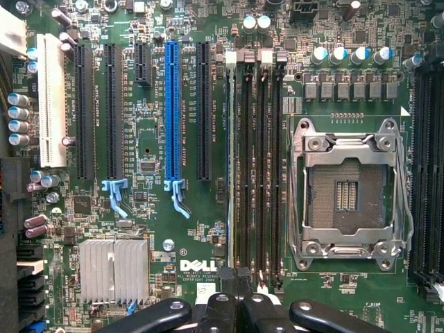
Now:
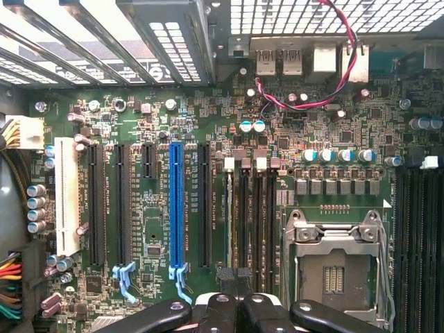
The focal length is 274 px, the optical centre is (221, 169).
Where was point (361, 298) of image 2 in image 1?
[375, 216]
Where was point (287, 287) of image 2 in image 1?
[295, 206]
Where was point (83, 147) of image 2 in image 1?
[69, 47]
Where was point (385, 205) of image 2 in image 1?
[403, 113]
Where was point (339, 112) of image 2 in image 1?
[353, 3]
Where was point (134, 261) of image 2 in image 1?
[126, 178]
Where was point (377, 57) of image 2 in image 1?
out of view
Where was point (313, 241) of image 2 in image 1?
[324, 151]
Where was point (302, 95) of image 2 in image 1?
out of view
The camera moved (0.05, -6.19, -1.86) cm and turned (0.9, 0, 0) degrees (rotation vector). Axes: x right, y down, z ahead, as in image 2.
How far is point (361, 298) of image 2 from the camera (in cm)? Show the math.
Same point in image 1: (375, 216)
Lens distortion: small
Without the rotation = (375, 216) rotated by (-0.9, 0, 0) degrees = (375, 220)
Shift in y = 220 - 298 = -78 px
Pixels from centre = 220 - 169 = 51 px
Depth = (focal length * move down - pixels from centre * move ahead) / shift = (274 * (-6.19) - 51 * (-1.86)) / (-78) = (-1696.06 - (-94.86)) / (-78) = -1601.2 / (-78) = 20.5 cm
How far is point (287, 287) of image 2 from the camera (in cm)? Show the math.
Same point in image 1: (295, 206)
Lens distortion: small
Without the rotation = (295, 206) rotated by (-0.9, 0, 0) degrees = (295, 210)
Shift in y = 210 - 287 = -77 px
Pixels from centre = 210 - 169 = 41 px
Depth = (focal length * move down - pixels from centre * move ahead) / shift = (274 * (-6.19) - 41 * (-1.86)) / (-77) = (-1696.06 - (-76.26)) / (-77) = -1619.8 / (-77) = 21.0 cm
